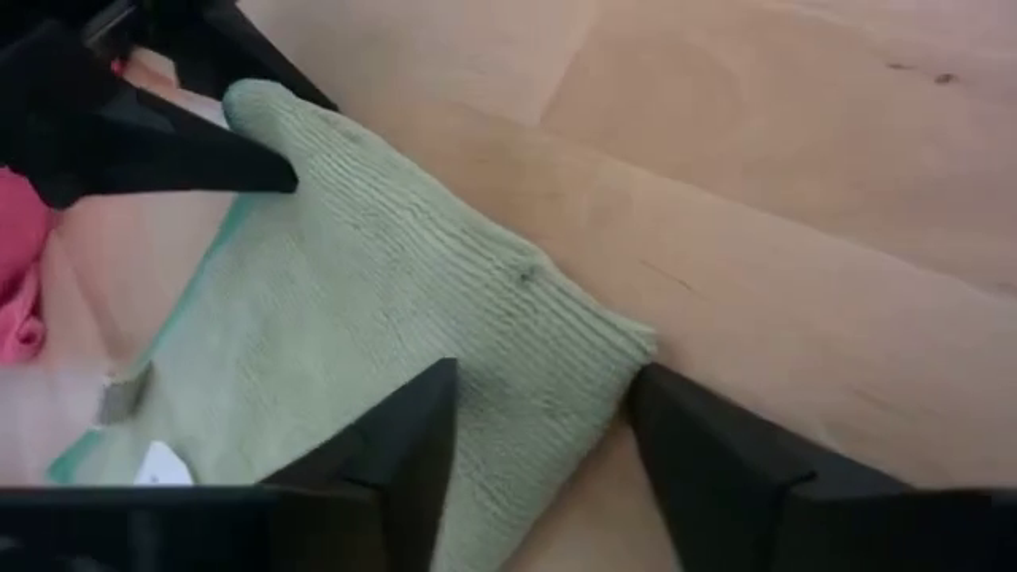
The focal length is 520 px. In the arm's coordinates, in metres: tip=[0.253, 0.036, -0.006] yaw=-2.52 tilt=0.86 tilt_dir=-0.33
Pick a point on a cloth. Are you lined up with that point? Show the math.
Cloth: pixel (361, 280)
Where the gripper would land if lowered straight down: (559, 378)
Offset right in the picture ~ -0.065 m
Offset up in the picture ~ 0.034 m
Picture right, in the arm's axes = (cos(yaw), sin(yaw)) = (cos(-2.52), sin(-2.52)) = (-0.813, -0.582)
Picture up, in the arm's axes = (-sin(yaw), cos(yaw)) = (0.582, -0.813)
Move = offset right * picture right + offset up * picture up = -0.065 * (-0.813, -0.582) + 0.034 * (0.582, -0.813) = (0.073, 0.010) m
Goal = tip + move = (0.253, 0.036) + (0.073, 0.010) = (0.326, 0.046) m
Length of the move = sqrt(0.073**2 + 0.010**2) = 0.074 m
Lined up (within 0.02 m)? 0.074 >= 0.02, so no
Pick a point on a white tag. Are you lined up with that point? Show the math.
White tag: pixel (164, 471)
Where the gripper would land if lowered straight down: (559, 378)
Offset right in the picture ~ -0.175 m
Offset up in the picture ~ -0.022 m
Picture right, in the arm's axes = (cos(yaw), sin(yaw)) = (cos(-2.52), sin(-2.52)) = (-0.813, -0.582)
Picture up, in the arm's axes = (-sin(yaw), cos(yaw)) = (0.582, -0.813)
Move = offset right * picture right + offset up * picture up = -0.175 * (-0.813, -0.582) + (-0.022) * (0.582, -0.813) = (0.129, 0.120) m
Goal = tip + move = (0.253, 0.036) + (0.129, 0.120) = (0.382, 0.156) m
Length of the move = sqrt(0.129**2 + 0.120**2) = 0.176 m
Lined up (within 0.02 m)? 0.176 >= 0.02, so no
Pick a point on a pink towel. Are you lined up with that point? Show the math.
Pink towel: pixel (26, 216)
Where the gripper would land if lowered straight down: (559, 378)
Offset right in the picture ~ -0.408 m
Offset up in the picture ~ 0.140 m
Picture right, in the arm's axes = (cos(yaw), sin(yaw)) = (cos(-2.52), sin(-2.52)) = (-0.813, -0.582)
Picture up, in the arm's axes = (-sin(yaw), cos(yaw)) = (0.582, -0.813)
Move = offset right * picture right + offset up * picture up = -0.408 * (-0.813, -0.582) + 0.140 * (0.582, -0.813) = (0.413, 0.124) m
Goal = tip + move = (0.253, 0.036) + (0.413, 0.124) = (0.666, 0.160) m
Length of the move = sqrt(0.413**2 + 0.124**2) = 0.431 m
Lined up (within 0.02 m)? 0.431 >= 0.02, so no
